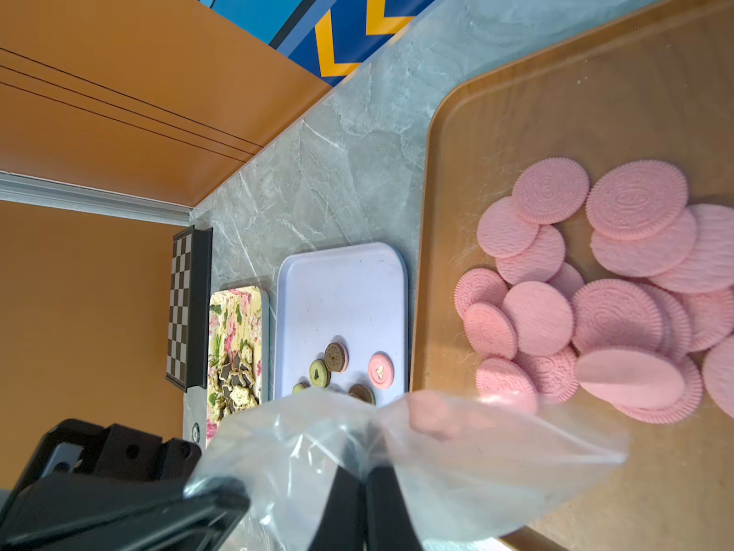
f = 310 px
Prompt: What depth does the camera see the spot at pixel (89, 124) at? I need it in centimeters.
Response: 47.6

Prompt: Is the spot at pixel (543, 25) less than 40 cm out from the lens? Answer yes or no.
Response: Yes.

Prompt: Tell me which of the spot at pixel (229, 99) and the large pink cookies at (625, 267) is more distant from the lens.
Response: spot at pixel (229, 99)

